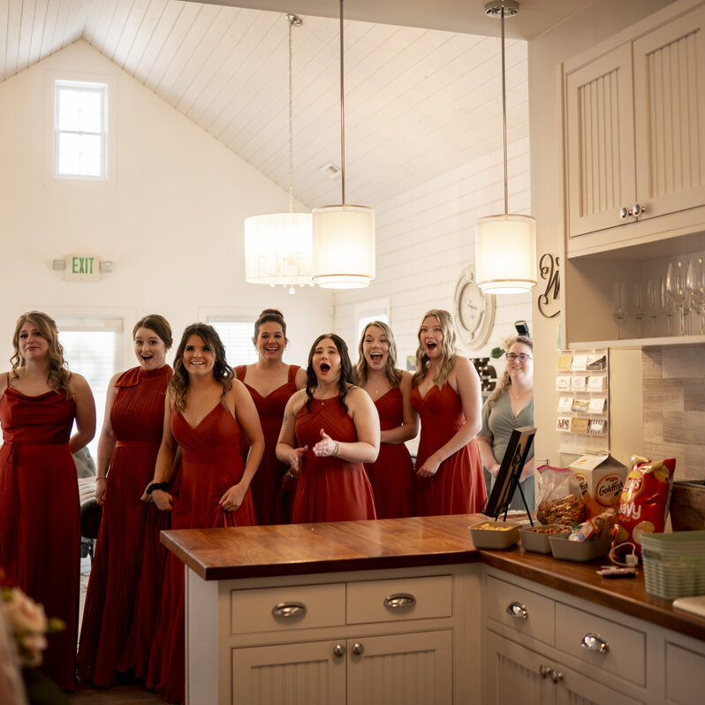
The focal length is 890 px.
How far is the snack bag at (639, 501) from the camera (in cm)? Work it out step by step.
Edge pixels: (640, 456), (621, 560)
Physical size ≈ 30.2 cm
Size in pixels = √((640 - 621)² + (560 - 456)²) = 106 px
Distance from the camera = focal length · physical size / size in pixels = 890 · 30.2 / 106 = 253.6 cm
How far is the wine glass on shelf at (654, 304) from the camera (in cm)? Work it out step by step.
Edge pixels: (654, 278), (654, 337)
Physical size ≈ 18.3 cm
Size in pixels = 337 - 278 = 59 px
Distance from the camera = focal length · physical size / size in pixels = 890 · 18.3 / 59 = 276.1 cm
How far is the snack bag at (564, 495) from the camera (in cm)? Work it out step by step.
Edge pixels: (562, 468), (562, 525)
Physical size ≈ 17.9 cm
Size in pixels = 525 - 468 = 57 px
Distance from the camera = focal length · physical size / size in pixels = 890 · 17.9 / 57 = 279.5 cm
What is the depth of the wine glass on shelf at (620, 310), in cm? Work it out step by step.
Edge pixels: (619, 282), (619, 339)
Physical size ≈ 18.6 cm
Size in pixels = 339 - 282 = 57 px
Distance from the camera = focal length · physical size / size in pixels = 890 · 18.6 / 57 = 290.4 cm
